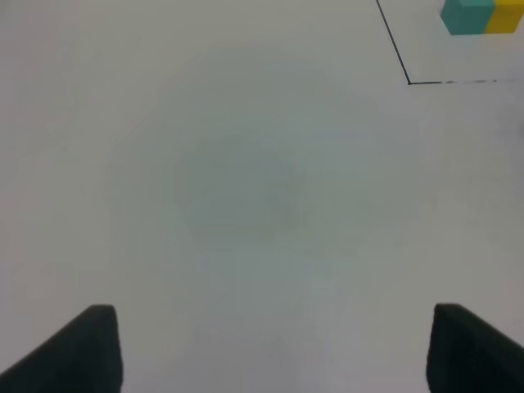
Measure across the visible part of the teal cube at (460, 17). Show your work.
Physical size ≈ 5.4 cm
Opposite edges: (441, 17), (490, 17)
Size in pixels = 490 − 441 = 49 px
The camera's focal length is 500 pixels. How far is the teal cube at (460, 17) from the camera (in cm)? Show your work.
Distance = focal length × physical size ÷ size in pixels = 500 × 5.4 ÷ 49 = 55.1 cm
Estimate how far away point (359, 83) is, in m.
0.526
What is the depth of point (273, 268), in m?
0.391
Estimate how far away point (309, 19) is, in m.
0.590
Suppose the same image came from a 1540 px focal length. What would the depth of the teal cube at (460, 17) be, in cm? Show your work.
Distance = focal length × physical size ÷ size in pixels = 1540 × 5.4 ÷ 49 = 169.7 cm
